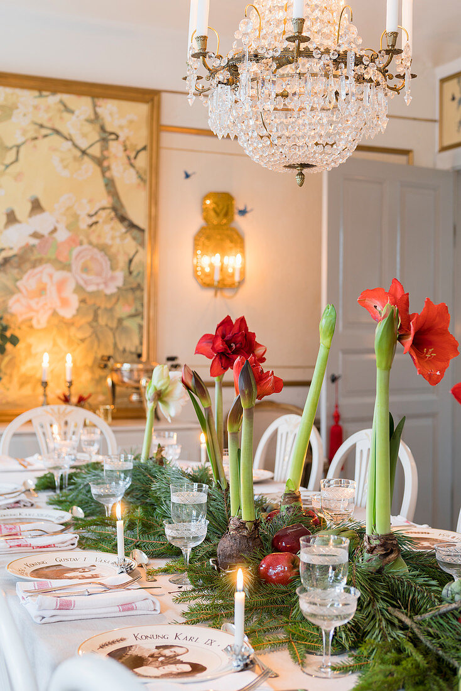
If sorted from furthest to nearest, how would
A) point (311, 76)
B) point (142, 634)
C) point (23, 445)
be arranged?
point (23, 445)
point (311, 76)
point (142, 634)

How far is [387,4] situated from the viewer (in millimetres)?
1876

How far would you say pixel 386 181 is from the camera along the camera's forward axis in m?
4.16

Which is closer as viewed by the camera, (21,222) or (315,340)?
(21,222)

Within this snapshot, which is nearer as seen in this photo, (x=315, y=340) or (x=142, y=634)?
(x=142, y=634)

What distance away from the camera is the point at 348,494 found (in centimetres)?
148

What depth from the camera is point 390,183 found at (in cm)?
417

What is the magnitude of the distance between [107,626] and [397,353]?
3436 millimetres

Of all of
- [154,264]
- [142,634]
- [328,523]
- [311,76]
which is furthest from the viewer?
[154,264]

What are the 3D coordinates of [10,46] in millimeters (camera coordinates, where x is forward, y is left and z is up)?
(3652, 1180, 1609)

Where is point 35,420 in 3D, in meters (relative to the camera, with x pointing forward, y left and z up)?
(3.06, 0.88, -0.34)

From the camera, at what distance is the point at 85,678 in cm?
60

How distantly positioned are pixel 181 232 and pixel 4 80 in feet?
4.08

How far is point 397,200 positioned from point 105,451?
2.31m

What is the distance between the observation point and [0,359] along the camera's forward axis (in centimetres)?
365

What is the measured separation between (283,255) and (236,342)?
116 inches

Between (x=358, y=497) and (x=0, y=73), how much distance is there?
2.86 metres

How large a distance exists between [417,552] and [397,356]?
9.83ft

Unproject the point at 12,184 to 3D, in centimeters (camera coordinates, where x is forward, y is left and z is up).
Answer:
(366, 117, 86)

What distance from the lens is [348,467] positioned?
4.01m

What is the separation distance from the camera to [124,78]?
3873 millimetres

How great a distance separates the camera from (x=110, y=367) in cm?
374
